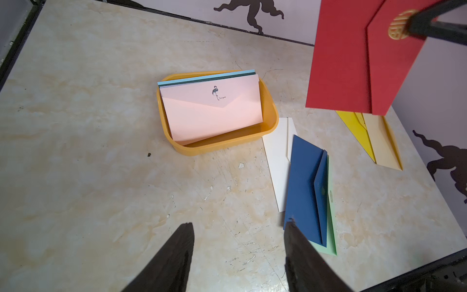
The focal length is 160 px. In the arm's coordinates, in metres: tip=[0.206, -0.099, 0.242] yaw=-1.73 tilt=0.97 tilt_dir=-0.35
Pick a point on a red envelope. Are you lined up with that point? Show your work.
Red envelope: pixel (365, 53)
Where the gripper would land if lowered straight down: (201, 229)
Error right in the picture ~ 0.160 m
Error up in the picture ~ 0.179 m
Picture right, in the arm's axes = (cos(yaw), sin(yaw)) = (cos(-1.73), sin(-1.73)) = (-0.159, -0.987)
Picture up, in the arm's axes = (-sin(yaw), cos(yaw)) = (0.987, -0.159)
Move = error right * picture right + error up * picture up = 0.160 * (-0.159, -0.987) + 0.179 * (0.987, -0.159) = (0.151, -0.186) m
Target = tip + move = (0.206, -0.099) + (0.151, -0.186) = (0.357, -0.285) m
Length of the move = sqrt(0.151**2 + (-0.186)**2) = 0.240 m
Lined up (within 0.02 m)? 0.240 >= 0.02, so no
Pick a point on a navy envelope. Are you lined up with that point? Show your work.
Navy envelope: pixel (307, 206)
Where the gripper would land if lowered straight down: (201, 229)
Error right in the picture ~ 0.231 m
Error up in the picture ~ 0.044 m
Picture right, in the arm's axes = (cos(yaw), sin(yaw)) = (cos(-1.73), sin(-1.73)) = (-0.159, -0.987)
Picture up, in the arm's axes = (-sin(yaw), cos(yaw)) = (0.987, -0.159)
Move = error right * picture right + error up * picture up = 0.231 * (-0.159, -0.987) + 0.044 * (0.987, -0.159) = (0.007, -0.235) m
Target = tip + move = (0.206, -0.099) + (0.007, -0.235) = (0.213, -0.334) m
Length of the move = sqrt(0.007**2 + (-0.235)**2) = 0.235 m
Lined up (within 0.02 m)? 0.235 >= 0.02, so no
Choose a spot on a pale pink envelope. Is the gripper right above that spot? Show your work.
Pale pink envelope: pixel (206, 111)
Where the gripper would land if lowered straight down: (201, 229)
Error right in the picture ~ -0.013 m (measured parallel to the ground, though from here the point appears right of the landing spot)
Error up in the picture ~ 0.199 m
Picture right, in the arm's axes = (cos(yaw), sin(yaw)) = (cos(-1.73), sin(-1.73)) = (-0.159, -0.987)
Picture up, in the arm's axes = (-sin(yaw), cos(yaw)) = (0.987, -0.159)
Move = error right * picture right + error up * picture up = -0.013 * (-0.159, -0.987) + 0.199 * (0.987, -0.159) = (0.198, -0.019) m
Target = tip + move = (0.206, -0.099) + (0.198, -0.019) = (0.404, -0.118) m
Length of the move = sqrt(0.198**2 + (-0.019)**2) = 0.199 m
Lined up (within 0.02 m)? 0.199 >= 0.02, so no
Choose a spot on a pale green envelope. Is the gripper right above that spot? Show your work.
Pale green envelope: pixel (329, 250)
Where the gripper would land if lowered straight down: (201, 229)
Error right in the picture ~ 0.274 m
Error up in the picture ~ -0.037 m
Picture right, in the arm's axes = (cos(yaw), sin(yaw)) = (cos(-1.73), sin(-1.73)) = (-0.159, -0.987)
Picture up, in the arm's axes = (-sin(yaw), cos(yaw)) = (0.987, -0.159)
Move = error right * picture right + error up * picture up = 0.274 * (-0.159, -0.987) + (-0.037) * (0.987, -0.159) = (-0.080, -0.265) m
Target = tip + move = (0.206, -0.099) + (-0.080, -0.265) = (0.126, -0.364) m
Length of the move = sqrt((-0.080)**2 + (-0.265)**2) = 0.277 m
Lined up (within 0.02 m)? 0.277 >= 0.02, so no
